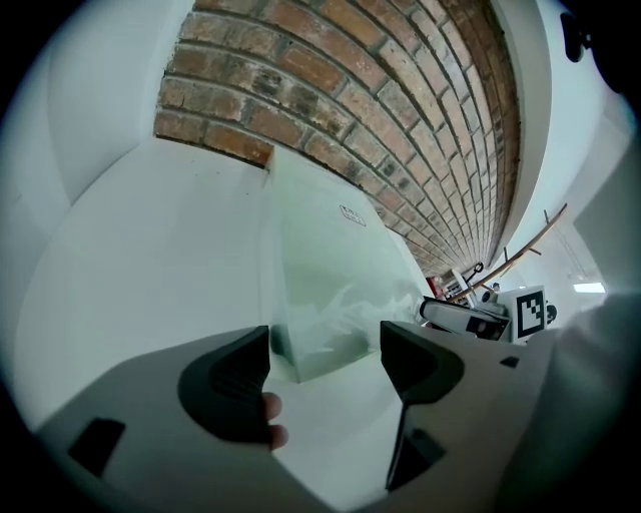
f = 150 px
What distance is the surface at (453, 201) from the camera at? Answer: 48.2cm
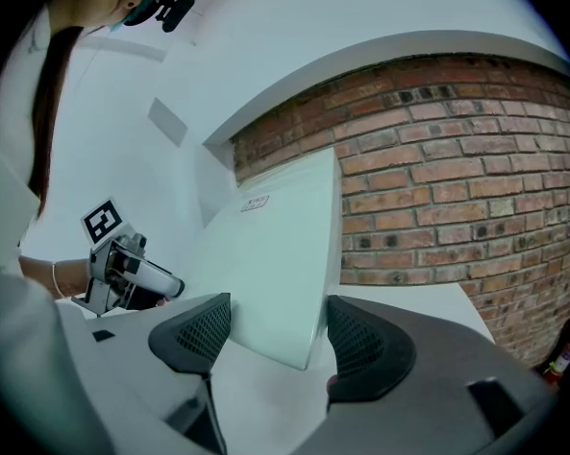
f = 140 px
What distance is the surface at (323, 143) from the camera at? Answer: 41.8cm
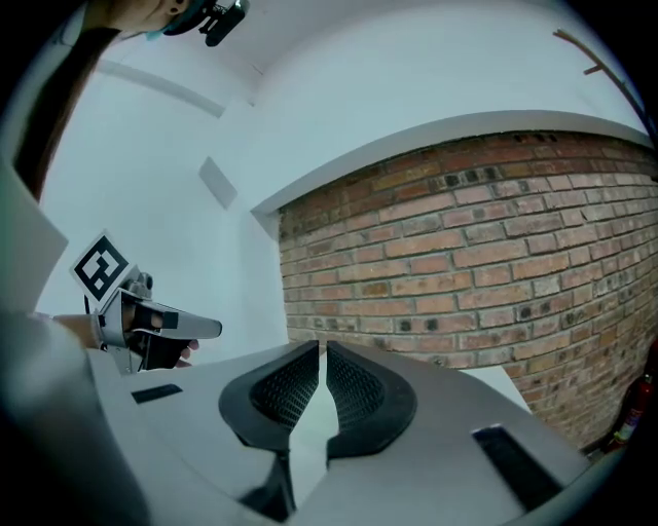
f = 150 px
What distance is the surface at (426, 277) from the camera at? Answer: 39.6cm
